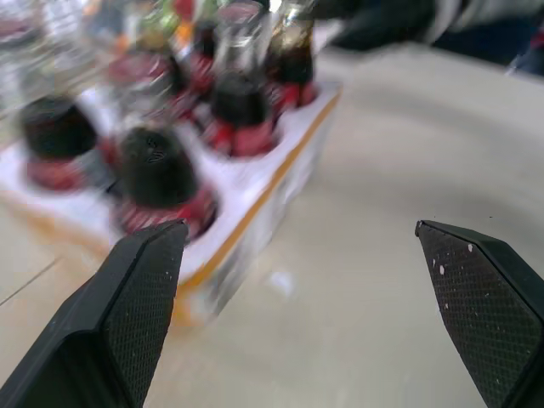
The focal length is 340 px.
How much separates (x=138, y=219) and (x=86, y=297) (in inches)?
5.03

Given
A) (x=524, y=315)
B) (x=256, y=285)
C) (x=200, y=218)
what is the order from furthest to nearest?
1. (x=256, y=285)
2. (x=200, y=218)
3. (x=524, y=315)

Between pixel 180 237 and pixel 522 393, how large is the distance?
0.283 ft

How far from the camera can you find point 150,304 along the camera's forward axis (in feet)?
0.242

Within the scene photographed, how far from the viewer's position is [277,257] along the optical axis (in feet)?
0.978

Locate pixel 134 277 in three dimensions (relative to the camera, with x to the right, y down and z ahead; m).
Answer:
(-0.027, 0.014, 0.066)

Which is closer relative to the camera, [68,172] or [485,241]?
[485,241]

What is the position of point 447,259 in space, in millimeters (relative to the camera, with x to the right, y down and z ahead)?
(46, 14, 87)

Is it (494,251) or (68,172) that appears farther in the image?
(68,172)

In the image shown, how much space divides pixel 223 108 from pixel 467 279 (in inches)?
7.35

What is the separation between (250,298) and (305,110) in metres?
0.163

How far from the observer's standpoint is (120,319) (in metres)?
0.060

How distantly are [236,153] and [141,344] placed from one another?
0.606 ft

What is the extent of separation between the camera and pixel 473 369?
0.245 feet

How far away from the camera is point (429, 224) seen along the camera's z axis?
0.098 m

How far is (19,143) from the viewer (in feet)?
0.656

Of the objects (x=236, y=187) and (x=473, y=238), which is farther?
(x=236, y=187)

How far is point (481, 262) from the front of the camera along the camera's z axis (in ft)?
0.237

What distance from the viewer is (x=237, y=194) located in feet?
0.710

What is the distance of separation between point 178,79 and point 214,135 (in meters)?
0.059

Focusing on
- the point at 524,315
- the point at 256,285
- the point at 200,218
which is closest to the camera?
the point at 524,315

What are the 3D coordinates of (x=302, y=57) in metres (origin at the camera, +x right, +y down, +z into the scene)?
(0.024, -0.119, 0.269)

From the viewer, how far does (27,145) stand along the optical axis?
19.7cm
